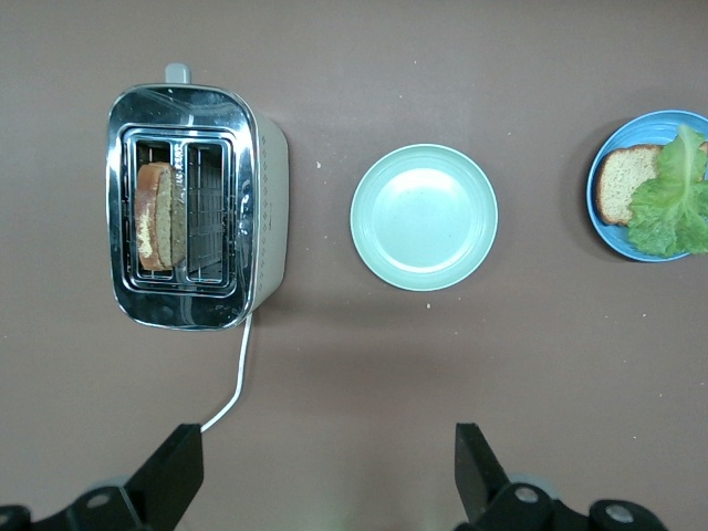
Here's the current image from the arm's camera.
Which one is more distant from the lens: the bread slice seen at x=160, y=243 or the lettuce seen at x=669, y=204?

lettuce

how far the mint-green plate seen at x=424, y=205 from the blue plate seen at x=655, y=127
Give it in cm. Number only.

32.3

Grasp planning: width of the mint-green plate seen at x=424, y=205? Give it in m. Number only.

0.198

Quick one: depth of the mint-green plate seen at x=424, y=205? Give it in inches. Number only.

23.4

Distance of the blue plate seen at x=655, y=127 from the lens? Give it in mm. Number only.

567

